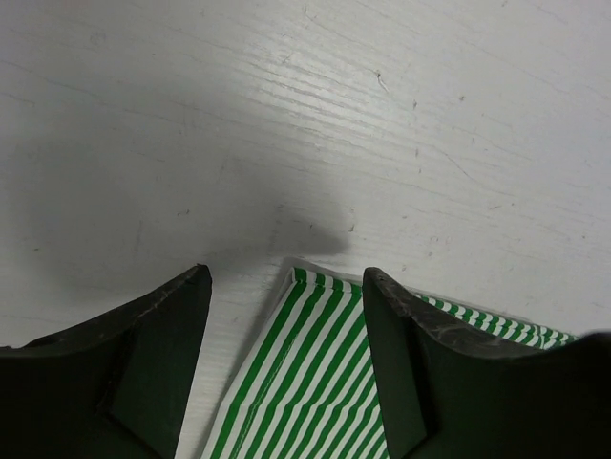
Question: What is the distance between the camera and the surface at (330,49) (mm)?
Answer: 126

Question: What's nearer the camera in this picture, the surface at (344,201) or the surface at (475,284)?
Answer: surface at (344,201)

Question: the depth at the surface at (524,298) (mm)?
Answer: 200

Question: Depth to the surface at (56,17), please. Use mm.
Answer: 105

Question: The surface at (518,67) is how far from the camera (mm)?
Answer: 145

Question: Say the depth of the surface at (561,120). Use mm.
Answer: 159

